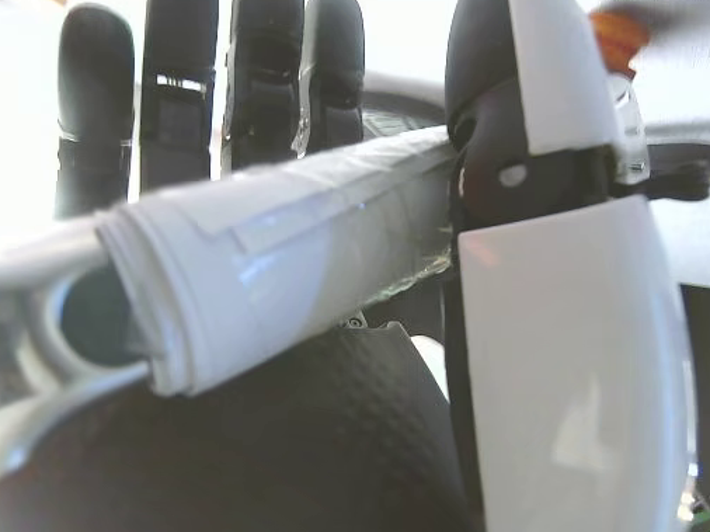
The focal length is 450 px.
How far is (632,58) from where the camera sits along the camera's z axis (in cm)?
18.8

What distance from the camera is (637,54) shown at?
198mm

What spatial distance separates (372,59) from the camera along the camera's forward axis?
255 mm

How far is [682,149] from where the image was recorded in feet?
0.81

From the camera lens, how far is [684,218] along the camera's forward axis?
14.63 inches

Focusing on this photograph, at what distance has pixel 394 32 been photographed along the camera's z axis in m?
0.23

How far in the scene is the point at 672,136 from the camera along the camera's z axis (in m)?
0.26
